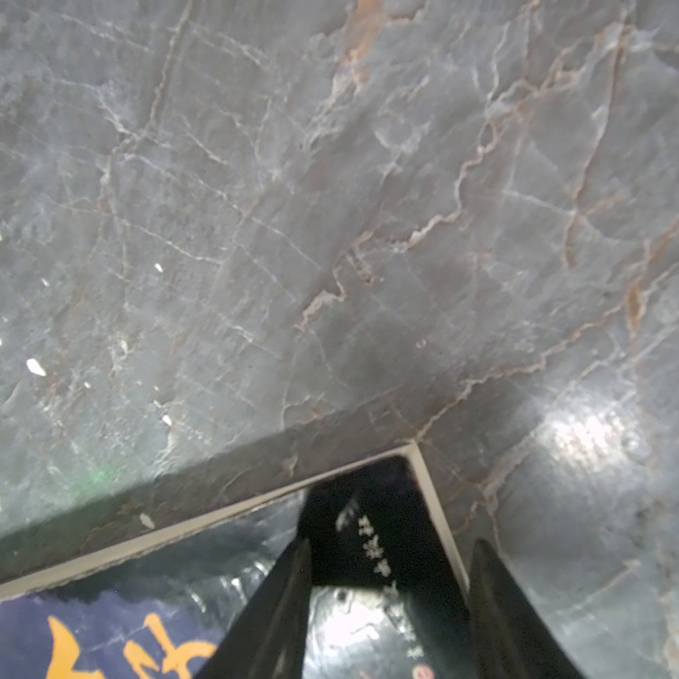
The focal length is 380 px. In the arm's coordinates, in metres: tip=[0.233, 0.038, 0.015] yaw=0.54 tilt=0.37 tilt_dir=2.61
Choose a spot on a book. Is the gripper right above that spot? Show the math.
Book: at (132, 611)
Spot straight below the gripper: (402, 531)
Offset right in the image ≈ -0.084 m
Offset up in the image ≈ -0.033 m
Image right, in the arm's axes = (cos(yaw), sin(yaw)) = (cos(0.54), sin(0.54)) = (0.858, 0.514)
Image up, in the arm's axes = (-sin(yaw), cos(yaw)) = (-0.514, 0.858)
Move = offset right × image right + offset up × image up = -0.084 × (0.858, 0.514) + (-0.033) × (-0.514, 0.858) = (-0.055, -0.071) m
Goal = tip + move = (0.233, 0.038) + (-0.055, -0.071) = (0.178, -0.033) m
Distance to move = √((-0.055)² + (-0.071)²) = 0.090 m
Lined up (within 0.02 m)? 0.090 ≥ 0.02, so no
